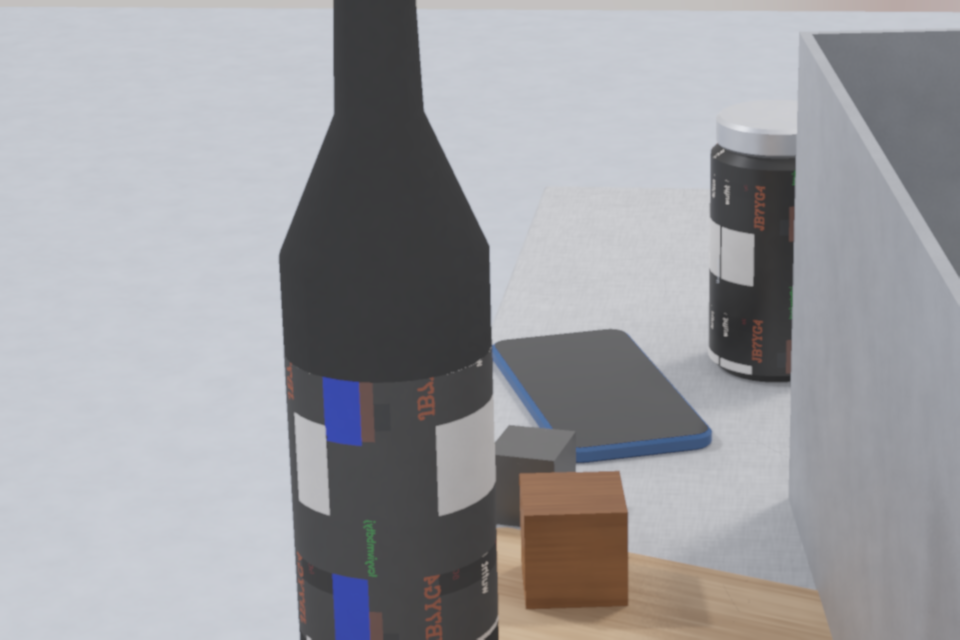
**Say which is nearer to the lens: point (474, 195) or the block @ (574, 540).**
the block @ (574, 540)

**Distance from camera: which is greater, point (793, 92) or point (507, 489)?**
point (793, 92)

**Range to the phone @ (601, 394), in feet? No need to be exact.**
4 ft

